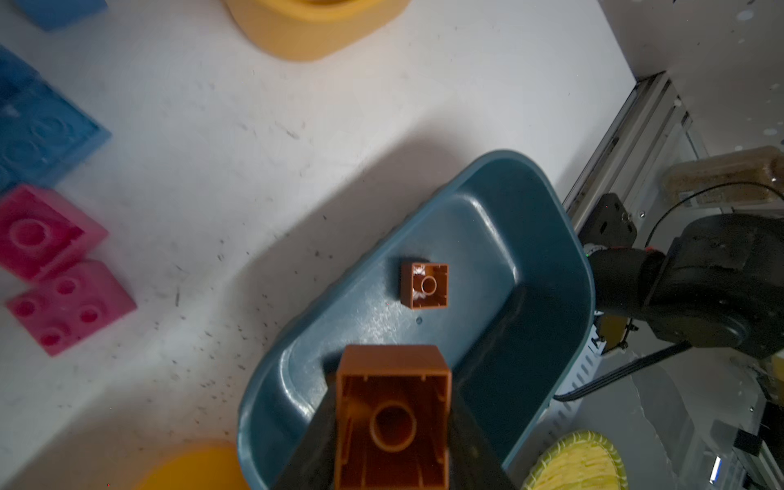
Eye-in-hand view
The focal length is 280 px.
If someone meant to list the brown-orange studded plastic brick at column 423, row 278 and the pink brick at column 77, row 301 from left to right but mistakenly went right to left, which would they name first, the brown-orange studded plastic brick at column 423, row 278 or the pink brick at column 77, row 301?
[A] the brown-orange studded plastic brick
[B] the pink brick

A

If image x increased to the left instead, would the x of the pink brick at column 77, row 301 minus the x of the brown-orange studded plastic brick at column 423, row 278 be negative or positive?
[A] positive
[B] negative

A

